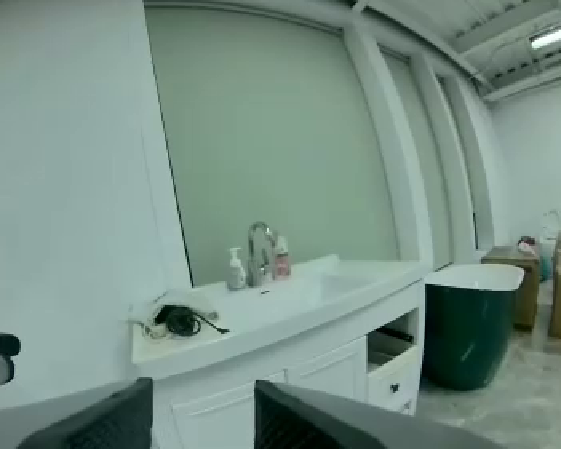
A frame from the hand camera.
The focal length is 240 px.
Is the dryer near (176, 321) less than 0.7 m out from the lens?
Yes

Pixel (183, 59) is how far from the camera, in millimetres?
Approximately 1141 mm

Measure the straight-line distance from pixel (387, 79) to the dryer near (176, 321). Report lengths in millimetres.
Approximately 2217 mm

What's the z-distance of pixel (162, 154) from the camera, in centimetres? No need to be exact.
Approximately 89 cm

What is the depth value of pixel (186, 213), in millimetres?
Approximately 1048 mm

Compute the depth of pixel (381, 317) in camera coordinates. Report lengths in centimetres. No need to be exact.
Approximately 73 cm

